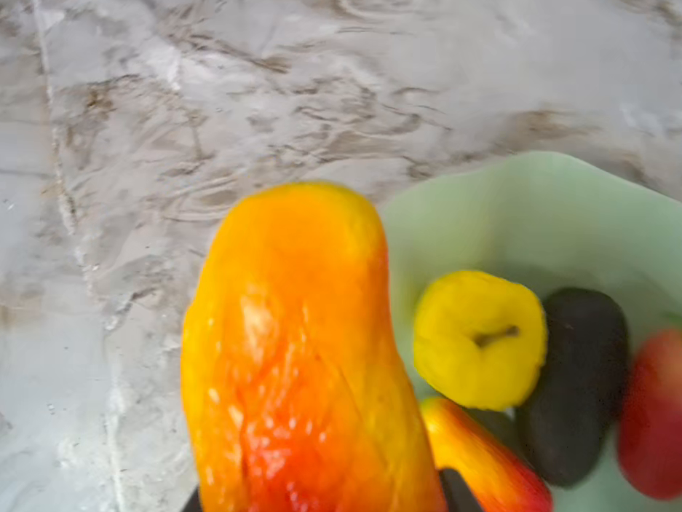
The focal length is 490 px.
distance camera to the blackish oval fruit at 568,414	9.0 inches
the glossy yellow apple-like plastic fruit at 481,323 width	2.3 inches
